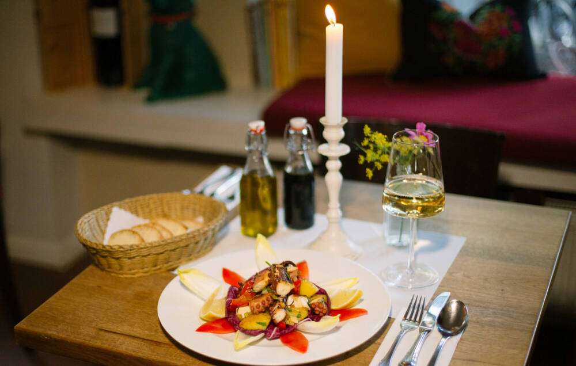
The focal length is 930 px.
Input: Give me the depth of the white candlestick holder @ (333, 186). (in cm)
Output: 145.7 centimetres
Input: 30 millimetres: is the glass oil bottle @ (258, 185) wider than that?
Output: yep
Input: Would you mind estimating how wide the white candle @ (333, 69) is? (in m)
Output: 0.022 metres
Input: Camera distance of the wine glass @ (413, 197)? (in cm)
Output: 129.6 centimetres
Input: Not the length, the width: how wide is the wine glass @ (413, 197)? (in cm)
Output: 8.8 centimetres
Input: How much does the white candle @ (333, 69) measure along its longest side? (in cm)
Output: 17.7 centimetres
